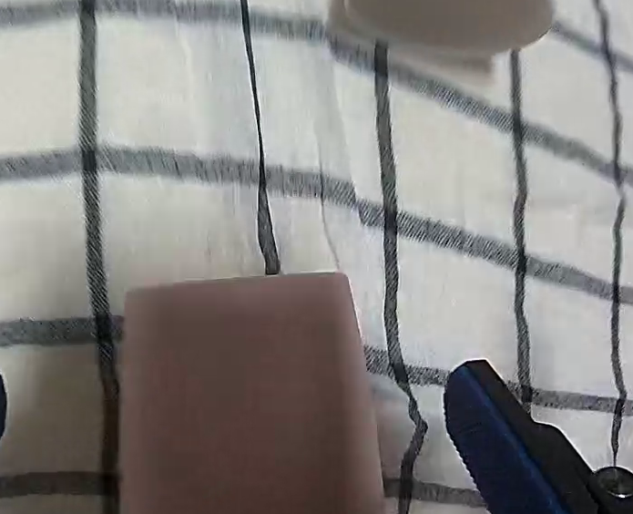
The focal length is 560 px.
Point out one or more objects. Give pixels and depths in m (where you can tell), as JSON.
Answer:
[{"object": "pink cup", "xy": [250, 484]}, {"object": "checked cloth", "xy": [48, 102], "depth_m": 0.157}]

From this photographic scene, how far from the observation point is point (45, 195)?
0.157 m

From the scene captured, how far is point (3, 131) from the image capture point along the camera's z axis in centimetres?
15.3

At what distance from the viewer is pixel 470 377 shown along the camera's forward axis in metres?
0.111

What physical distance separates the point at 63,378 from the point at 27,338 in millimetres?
17

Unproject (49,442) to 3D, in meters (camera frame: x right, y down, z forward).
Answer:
(-0.083, 0.061, 0.157)

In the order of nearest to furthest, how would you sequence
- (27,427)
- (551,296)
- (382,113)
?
(27,427)
(382,113)
(551,296)

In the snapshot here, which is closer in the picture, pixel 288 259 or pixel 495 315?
pixel 288 259

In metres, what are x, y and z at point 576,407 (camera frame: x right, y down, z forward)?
(0.114, 0.066, 0.218)

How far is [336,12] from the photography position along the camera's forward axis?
18.5 centimetres

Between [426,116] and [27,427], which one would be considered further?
[426,116]

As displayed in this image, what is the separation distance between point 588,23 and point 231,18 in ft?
0.542

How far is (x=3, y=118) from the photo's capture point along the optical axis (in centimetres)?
15.3

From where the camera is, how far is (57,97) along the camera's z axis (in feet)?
0.518

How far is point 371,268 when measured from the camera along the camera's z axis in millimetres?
188

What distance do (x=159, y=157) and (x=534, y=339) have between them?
6.13 inches

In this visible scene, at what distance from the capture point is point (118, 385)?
16.4 cm

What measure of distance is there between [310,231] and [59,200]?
0.080 m
